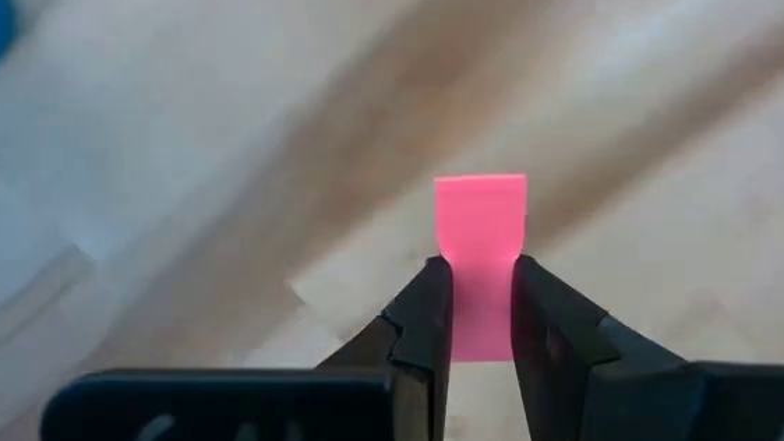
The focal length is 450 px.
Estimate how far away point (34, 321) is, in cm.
16.0
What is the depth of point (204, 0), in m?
0.14
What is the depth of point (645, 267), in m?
0.16
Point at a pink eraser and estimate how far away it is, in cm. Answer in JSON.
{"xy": [477, 200], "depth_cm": 10.2}
